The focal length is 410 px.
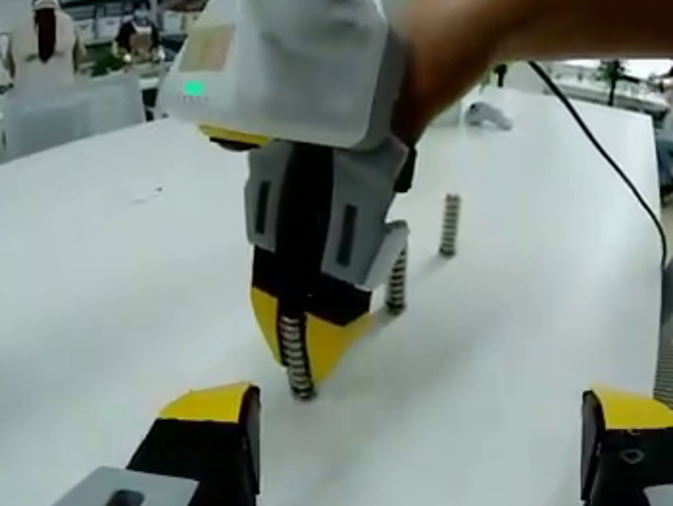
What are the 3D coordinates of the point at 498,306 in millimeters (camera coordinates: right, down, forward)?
(119, 43, 285)

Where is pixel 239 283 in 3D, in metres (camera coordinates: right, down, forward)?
(-0.081, 0.026, 0.329)

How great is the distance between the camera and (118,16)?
4017mm

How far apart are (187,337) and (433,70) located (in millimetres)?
230

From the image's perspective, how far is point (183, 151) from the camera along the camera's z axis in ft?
2.384

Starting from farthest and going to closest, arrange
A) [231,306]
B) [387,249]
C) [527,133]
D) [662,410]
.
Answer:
1. [527,133]
2. [231,306]
3. [387,249]
4. [662,410]

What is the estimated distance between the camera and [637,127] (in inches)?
40.06

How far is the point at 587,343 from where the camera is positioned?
0.236 m

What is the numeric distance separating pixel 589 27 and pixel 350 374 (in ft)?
0.761

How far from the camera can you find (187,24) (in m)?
4.461

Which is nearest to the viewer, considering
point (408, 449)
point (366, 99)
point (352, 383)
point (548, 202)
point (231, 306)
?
point (366, 99)

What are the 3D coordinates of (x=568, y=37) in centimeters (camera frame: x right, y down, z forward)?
(10.9, -10.5, 15.3)

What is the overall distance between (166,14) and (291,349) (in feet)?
18.336

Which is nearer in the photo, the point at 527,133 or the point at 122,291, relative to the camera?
the point at 122,291

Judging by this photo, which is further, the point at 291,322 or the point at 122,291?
the point at 122,291

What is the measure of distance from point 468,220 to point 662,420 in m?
0.365

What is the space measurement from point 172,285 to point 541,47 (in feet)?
1.044

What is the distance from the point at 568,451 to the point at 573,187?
46.3cm

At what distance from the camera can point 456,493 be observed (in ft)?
0.524

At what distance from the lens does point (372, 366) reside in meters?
0.242

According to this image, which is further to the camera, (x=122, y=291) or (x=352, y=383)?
(x=122, y=291)

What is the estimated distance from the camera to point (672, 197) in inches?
90.67

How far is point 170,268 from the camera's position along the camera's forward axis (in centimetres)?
35.1
